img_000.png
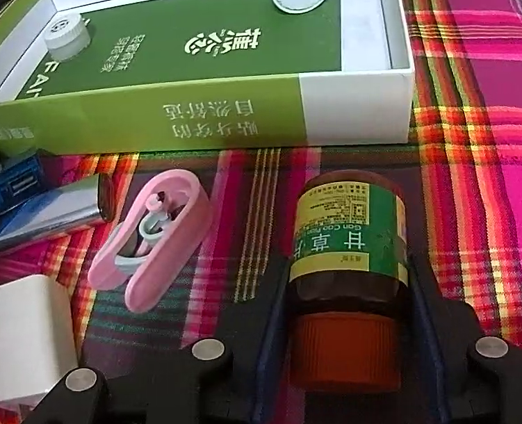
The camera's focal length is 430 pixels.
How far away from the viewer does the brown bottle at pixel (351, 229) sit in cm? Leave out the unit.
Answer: 10.3
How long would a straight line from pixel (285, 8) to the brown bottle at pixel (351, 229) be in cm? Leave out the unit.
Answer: 14.8
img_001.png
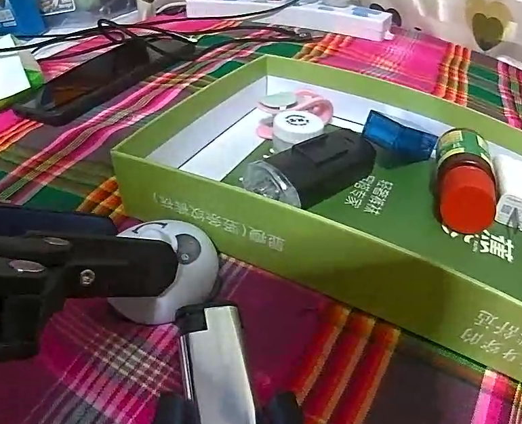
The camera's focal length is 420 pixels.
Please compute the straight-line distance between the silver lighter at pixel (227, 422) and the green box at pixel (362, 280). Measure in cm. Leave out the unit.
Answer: 6.6
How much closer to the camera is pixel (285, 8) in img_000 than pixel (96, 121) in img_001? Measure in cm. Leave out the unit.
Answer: 7.0
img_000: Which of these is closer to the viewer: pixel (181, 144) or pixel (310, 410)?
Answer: pixel (310, 410)
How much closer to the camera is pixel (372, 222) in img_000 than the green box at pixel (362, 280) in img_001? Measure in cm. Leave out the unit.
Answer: 3.5
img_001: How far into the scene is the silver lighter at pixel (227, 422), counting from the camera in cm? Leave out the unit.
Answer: 10.2
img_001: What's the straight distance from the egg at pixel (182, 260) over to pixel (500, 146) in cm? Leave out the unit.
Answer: 19.4
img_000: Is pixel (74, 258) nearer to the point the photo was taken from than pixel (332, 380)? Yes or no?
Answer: no
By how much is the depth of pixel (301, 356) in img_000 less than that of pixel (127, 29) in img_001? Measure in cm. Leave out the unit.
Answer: 35.3
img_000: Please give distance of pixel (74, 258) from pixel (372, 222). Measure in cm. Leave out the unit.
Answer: 11.2
